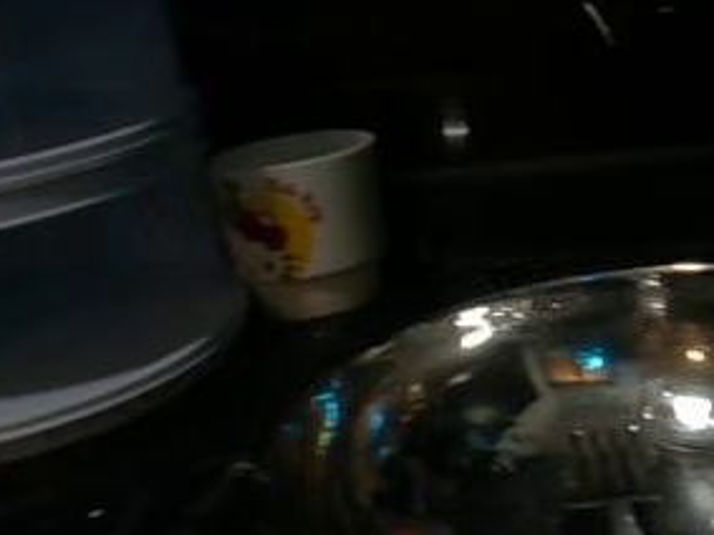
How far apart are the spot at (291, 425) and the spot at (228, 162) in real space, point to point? approx 34.0 cm
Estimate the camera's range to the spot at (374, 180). The spot at (374, 180) sits about 51.9 cm away.
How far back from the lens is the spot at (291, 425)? Maybe 22.5 cm.
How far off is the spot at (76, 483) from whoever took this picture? I'd say 42.4 cm.
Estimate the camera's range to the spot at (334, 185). About 50.1 cm.
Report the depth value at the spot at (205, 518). Around 8.8 cm.
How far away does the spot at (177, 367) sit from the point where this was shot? Around 45.9 cm.
